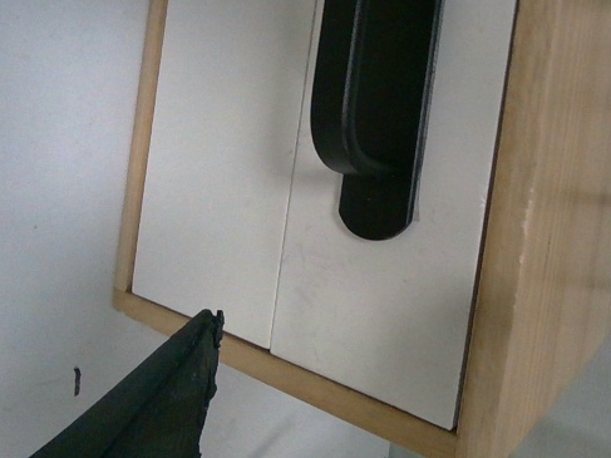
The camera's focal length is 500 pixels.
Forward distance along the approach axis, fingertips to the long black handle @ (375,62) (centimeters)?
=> 7.6cm
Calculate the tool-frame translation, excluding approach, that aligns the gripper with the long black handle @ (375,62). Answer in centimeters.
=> left: 0.4cm and up: 3.0cm
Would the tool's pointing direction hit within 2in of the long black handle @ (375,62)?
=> yes
